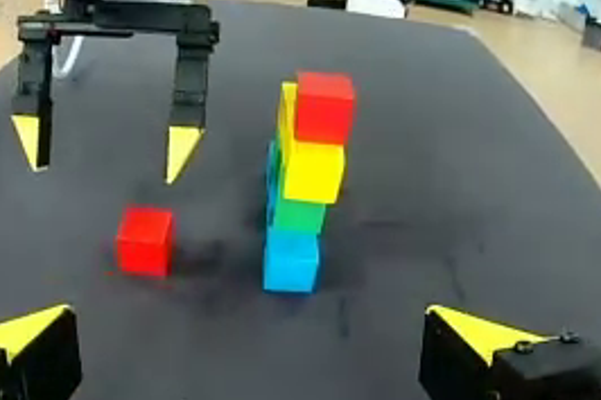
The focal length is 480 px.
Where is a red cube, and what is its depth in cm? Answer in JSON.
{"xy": [145, 236], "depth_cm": 27.6}
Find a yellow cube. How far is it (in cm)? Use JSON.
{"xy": [310, 179], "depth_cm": 26.8}
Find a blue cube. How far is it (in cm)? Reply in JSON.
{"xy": [290, 254], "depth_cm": 27.6}
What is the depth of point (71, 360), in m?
0.10
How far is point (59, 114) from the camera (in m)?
0.44
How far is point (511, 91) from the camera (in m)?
0.59
